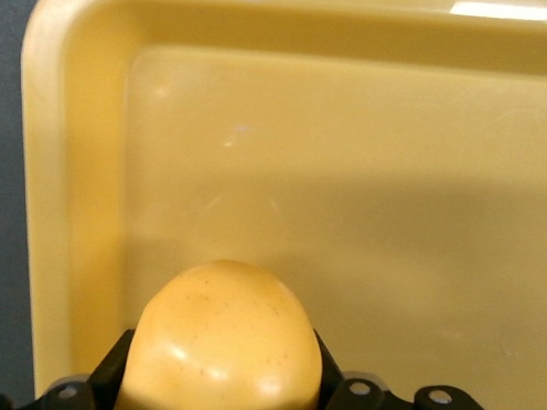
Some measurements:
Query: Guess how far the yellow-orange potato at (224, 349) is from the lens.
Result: 11.2cm.
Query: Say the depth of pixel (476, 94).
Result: 16.7cm.
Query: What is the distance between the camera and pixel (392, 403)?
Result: 11.2cm.
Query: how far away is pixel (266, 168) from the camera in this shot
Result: 16.8cm.
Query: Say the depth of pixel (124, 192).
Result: 16.4cm.
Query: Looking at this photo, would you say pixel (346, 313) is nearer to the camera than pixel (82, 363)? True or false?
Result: False.
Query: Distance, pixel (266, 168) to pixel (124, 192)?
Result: 5.7cm.
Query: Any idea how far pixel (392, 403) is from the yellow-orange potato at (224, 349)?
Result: 4.6cm.
